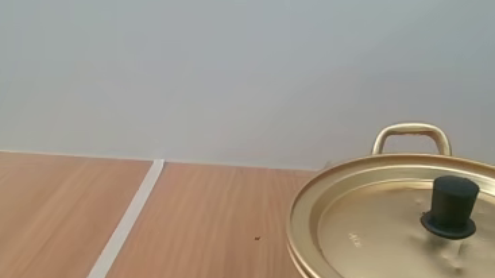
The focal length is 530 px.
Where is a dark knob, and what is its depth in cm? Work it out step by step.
Pixel: (455, 195)
Endpoints: (443, 238), (462, 178)
Apparent size = sqrt((462 - 443)^2 + (238 - 178)^2) = 63 px
Real size ≈ 3.2 cm
Distance = focal length * real size / apparent size = 530 * 3.2 / 63 = 26.9 cm
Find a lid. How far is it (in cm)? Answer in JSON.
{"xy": [482, 246], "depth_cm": 26.4}
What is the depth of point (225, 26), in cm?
43.4
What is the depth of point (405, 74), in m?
0.440
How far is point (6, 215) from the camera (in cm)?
42.5
